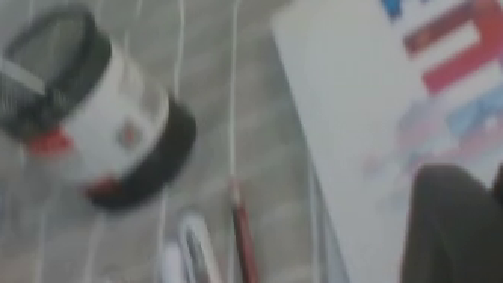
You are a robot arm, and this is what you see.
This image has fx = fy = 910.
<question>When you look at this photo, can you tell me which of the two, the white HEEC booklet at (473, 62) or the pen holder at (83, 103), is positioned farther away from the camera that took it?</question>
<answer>My answer is the pen holder.</answer>
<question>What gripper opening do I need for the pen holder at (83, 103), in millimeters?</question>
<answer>It measures about 79 millimeters.</answer>
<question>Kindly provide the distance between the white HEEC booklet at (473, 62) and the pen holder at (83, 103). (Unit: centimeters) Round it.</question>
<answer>About 20 centimeters, straight-line.</answer>
